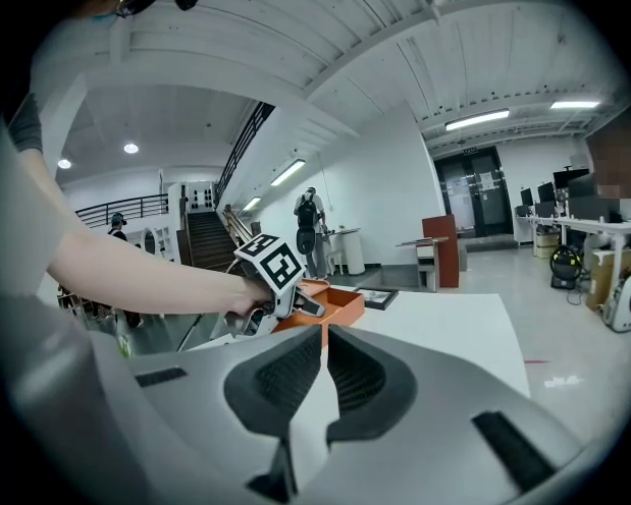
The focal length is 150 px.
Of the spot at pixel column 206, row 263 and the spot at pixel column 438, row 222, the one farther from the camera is the spot at pixel column 206, row 263.
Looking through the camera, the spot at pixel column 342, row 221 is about 3.06 m away.
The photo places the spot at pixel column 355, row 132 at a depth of 2.25 m.
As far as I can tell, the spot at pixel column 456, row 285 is 1.67 m from the camera.
